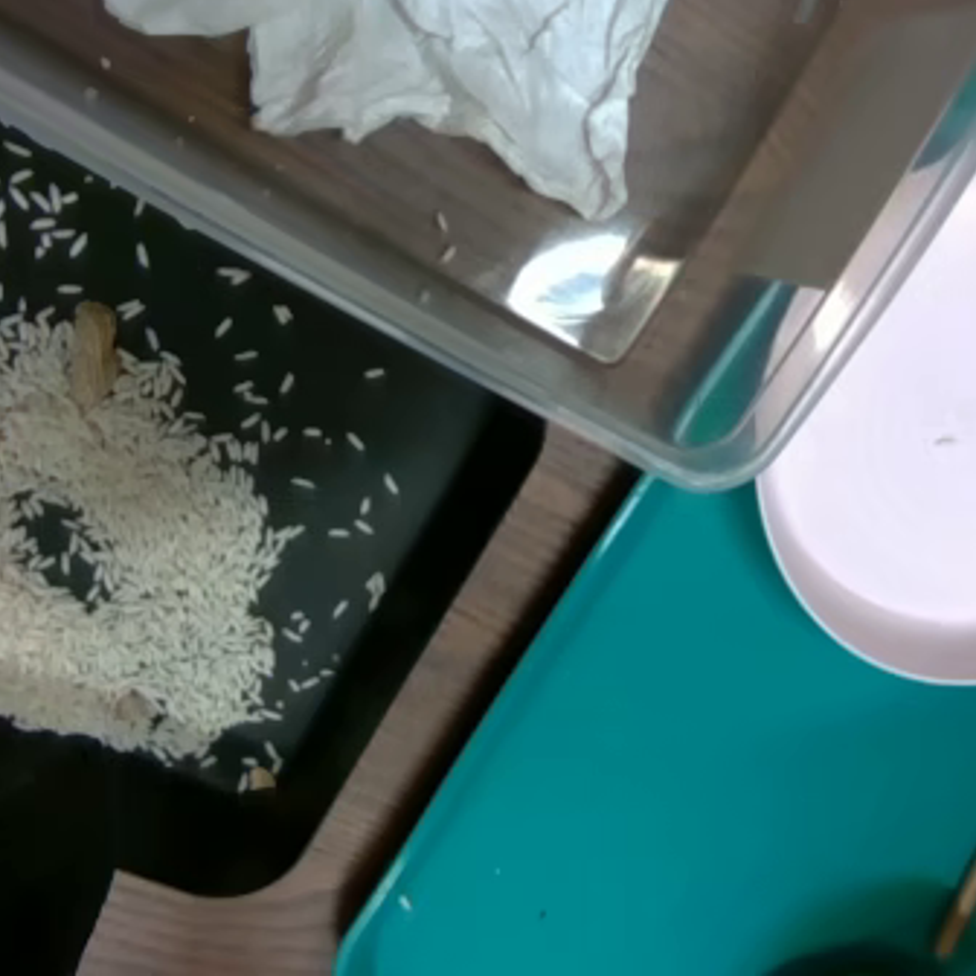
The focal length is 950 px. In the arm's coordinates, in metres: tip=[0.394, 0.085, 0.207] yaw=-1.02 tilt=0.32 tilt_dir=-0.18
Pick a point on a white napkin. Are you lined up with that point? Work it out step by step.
White napkin: at (469, 30)
Going straight down, the gripper lands at: (423, 420)
Gap right in the image ≈ 0.014 m
Gap up in the image ≈ 0.112 m
Image right, in the arm's axes = (cos(yaw), sin(yaw)) = (cos(-1.02), sin(-1.02)) = (0.523, -0.852)
Image up, in the arm's axes = (-sin(yaw), cos(yaw)) = (0.852, 0.523)
Move = gap right × image right + gap up × image up = 0.014 × (0.523, -0.852) + 0.112 × (0.852, 0.523) = (0.103, 0.047) m
Target = tip + move = (0.394, 0.085) + (0.103, 0.047) = (0.497, 0.132) m
Length of the move = √(0.103² + 0.047²) = 0.113 m
Lined up (within 0.02 m)? 0.113 ≥ 0.02, so no
